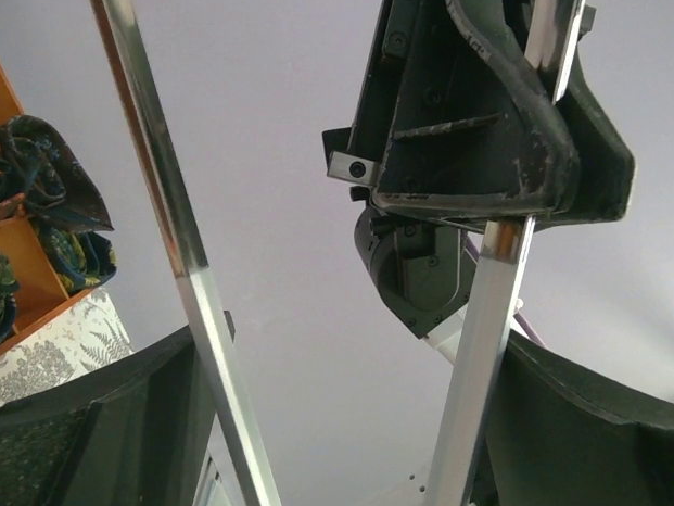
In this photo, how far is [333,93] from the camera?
0.679 meters

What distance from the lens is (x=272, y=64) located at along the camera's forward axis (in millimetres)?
665

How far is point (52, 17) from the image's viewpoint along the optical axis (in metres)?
0.628

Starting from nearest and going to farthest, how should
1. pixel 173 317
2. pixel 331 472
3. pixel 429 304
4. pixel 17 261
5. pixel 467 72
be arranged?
pixel 467 72 < pixel 429 304 < pixel 17 261 < pixel 173 317 < pixel 331 472

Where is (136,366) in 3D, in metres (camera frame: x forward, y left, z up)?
(0.099, 0.042, -0.024)

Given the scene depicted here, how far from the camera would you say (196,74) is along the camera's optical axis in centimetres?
65.7

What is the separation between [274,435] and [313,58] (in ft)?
1.927

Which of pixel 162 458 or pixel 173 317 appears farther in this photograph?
pixel 173 317

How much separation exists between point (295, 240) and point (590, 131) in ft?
2.053

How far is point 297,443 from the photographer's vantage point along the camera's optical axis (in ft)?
2.513

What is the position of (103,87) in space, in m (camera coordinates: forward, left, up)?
(0.649, 0.318, 0.226)

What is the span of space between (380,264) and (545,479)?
176mm

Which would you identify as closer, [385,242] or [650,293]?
[385,242]

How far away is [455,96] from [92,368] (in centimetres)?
52.3

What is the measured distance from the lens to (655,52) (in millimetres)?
679

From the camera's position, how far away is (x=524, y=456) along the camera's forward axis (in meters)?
0.101

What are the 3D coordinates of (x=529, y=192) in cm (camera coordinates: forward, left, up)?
(9.4, -4.0, 1.2)

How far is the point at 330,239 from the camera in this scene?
714 mm

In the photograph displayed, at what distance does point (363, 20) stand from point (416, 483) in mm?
599

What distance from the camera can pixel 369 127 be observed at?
0.173m

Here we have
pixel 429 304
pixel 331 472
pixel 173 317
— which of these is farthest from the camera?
pixel 331 472

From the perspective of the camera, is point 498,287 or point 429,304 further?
point 429,304

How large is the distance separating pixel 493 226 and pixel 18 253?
444 millimetres
